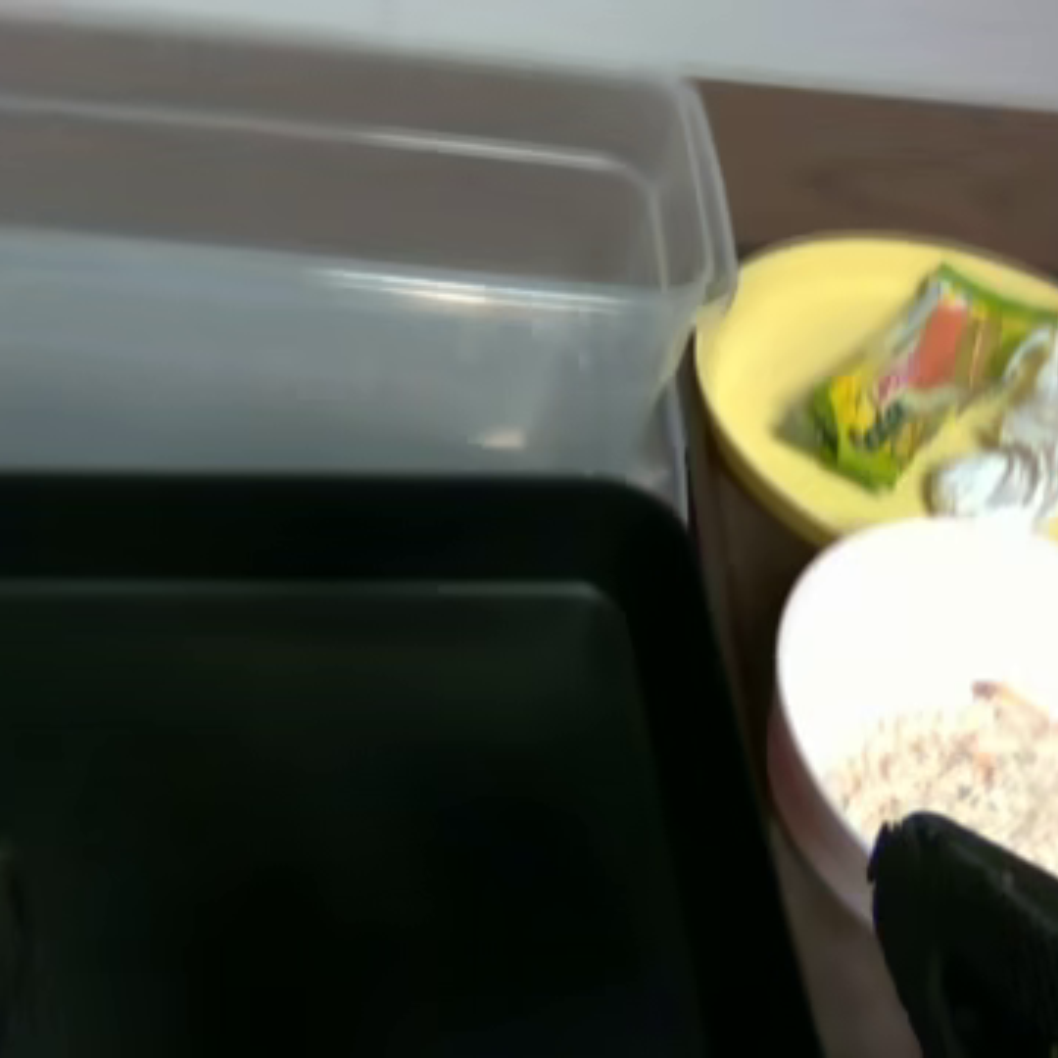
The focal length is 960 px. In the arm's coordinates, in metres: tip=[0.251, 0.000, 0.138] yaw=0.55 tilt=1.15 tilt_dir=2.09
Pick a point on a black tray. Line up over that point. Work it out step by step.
Black tray: pixel (324, 709)
Where the gripper would land: below the image
Offset right in the image: about -0.022 m
Offset up in the image: about 0.098 m
Image right, in the arm's axes = (cos(yaw), sin(yaw)) = (cos(0.55), sin(0.55)) = (0.853, 0.523)
Image up, in the arm's axes = (-sin(yaw), cos(yaw)) = (-0.523, 0.853)
Move = offset right * image right + offset up * image up = -0.022 * (0.853, 0.523) + 0.098 * (-0.523, 0.853) = (-0.070, 0.072) m
Target = tip + move = (0.251, 0.000) + (-0.070, 0.072) = (0.181, 0.072) m
Distance to move = sqrt((-0.070)^2 + 0.072^2) = 0.100 m
Lined up already (within 0.02 m)? 0.100 >= 0.02, so no
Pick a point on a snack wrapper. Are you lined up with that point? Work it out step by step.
Snack wrapper: pixel (962, 333)
Where the gripper would land: below the image
Offset right in the image: about 0.214 m
Offset up in the image: about 0.267 m
Image right, in the arm's axes = (cos(yaw), sin(yaw)) = (cos(0.55), sin(0.55)) = (0.853, 0.523)
Image up, in the arm's axes = (-sin(yaw), cos(yaw)) = (-0.523, 0.853)
Move = offset right * image right + offset up * image up = 0.214 * (0.853, 0.523) + 0.267 * (-0.523, 0.853) = (0.043, 0.340) m
Target = tip + move = (0.251, 0.000) + (0.043, 0.340) = (0.294, 0.340) m
Distance to move = sqrt(0.043^2 + 0.340^2) = 0.343 m
Lined up (within 0.02 m)? 0.343 >= 0.02, so no
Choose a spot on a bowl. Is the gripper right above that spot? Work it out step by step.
Bowl: pixel (944, 603)
Where the gripper would land: below the image
Offset right in the image: about 0.155 m
Offset up in the image: about 0.126 m
Image right, in the arm's axes = (cos(yaw), sin(yaw)) = (cos(0.55), sin(0.55)) = (0.853, 0.523)
Image up, in the arm's axes = (-sin(yaw), cos(yaw)) = (-0.523, 0.853)
Move = offset right * image right + offset up * image up = 0.155 * (0.853, 0.523) + 0.126 * (-0.523, 0.853) = (0.066, 0.189) m
Target = tip + move = (0.251, 0.000) + (0.066, 0.189) = (0.317, 0.189) m
Distance to move = sqrt(0.066^2 + 0.189^2) = 0.200 m
Lined up (within 0.02 m)? 0.200 >= 0.02, so no
